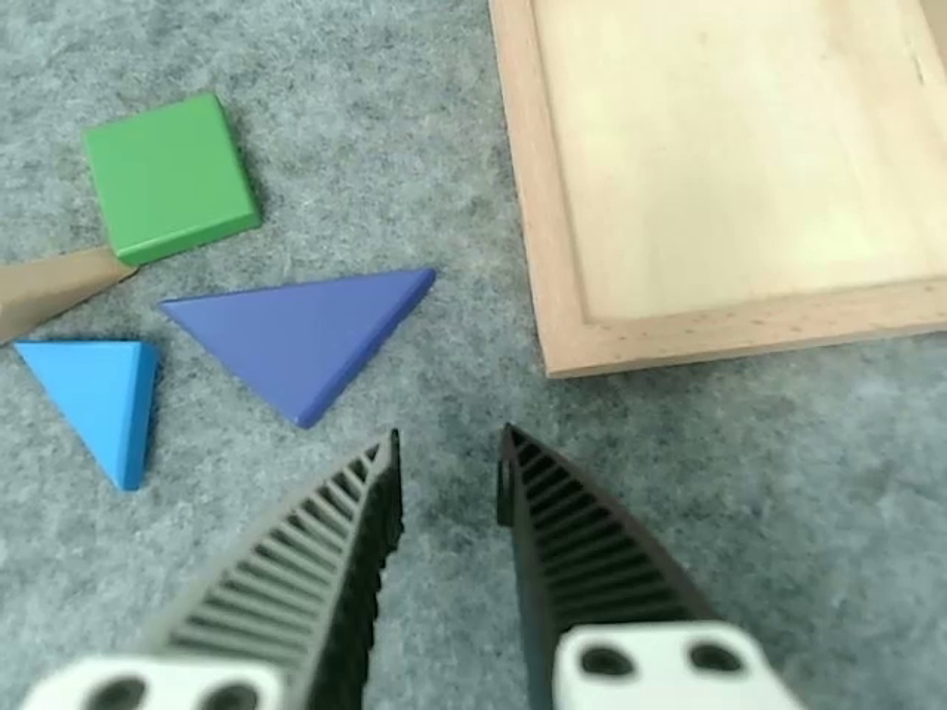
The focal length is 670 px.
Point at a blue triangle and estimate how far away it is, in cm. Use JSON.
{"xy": [298, 340], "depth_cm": 15.5}
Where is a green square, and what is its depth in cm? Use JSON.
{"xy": [169, 178], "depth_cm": 16.8}
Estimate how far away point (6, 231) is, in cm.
17.5
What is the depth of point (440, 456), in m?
0.15
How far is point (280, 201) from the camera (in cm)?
17.4
